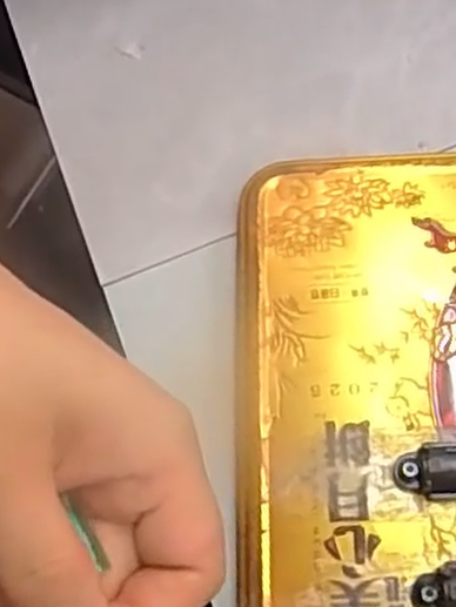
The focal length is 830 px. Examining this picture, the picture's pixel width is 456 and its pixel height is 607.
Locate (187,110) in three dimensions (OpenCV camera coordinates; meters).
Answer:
(-0.017, -0.083, 0.357)

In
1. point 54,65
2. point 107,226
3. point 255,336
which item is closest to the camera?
point 255,336

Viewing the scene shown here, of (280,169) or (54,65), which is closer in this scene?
(280,169)

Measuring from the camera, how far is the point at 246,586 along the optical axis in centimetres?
27.5

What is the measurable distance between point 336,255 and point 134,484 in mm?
142

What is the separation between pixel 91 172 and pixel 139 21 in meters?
0.08

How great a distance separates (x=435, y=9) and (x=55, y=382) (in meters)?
0.26

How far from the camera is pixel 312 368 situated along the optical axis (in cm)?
29.7

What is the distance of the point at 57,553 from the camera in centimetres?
18.2

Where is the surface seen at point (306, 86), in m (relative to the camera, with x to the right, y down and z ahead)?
(0.034, -0.094, 0.353)

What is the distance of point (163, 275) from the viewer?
33.5 centimetres

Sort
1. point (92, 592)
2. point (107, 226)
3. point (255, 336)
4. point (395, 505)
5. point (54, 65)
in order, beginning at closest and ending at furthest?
point (92, 592), point (395, 505), point (255, 336), point (107, 226), point (54, 65)

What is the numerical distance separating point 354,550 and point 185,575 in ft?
0.30

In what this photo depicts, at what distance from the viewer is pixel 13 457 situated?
185 millimetres

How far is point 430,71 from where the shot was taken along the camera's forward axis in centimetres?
35.0

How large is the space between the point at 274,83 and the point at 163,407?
196 mm

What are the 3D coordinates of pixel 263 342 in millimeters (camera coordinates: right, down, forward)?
(13, 14, 303)

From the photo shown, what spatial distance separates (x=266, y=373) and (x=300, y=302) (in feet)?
0.10

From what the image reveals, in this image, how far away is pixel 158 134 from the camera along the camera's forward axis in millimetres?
354

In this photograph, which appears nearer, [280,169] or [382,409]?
[382,409]

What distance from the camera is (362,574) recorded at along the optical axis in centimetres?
27.0

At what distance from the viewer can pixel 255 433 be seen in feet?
0.96
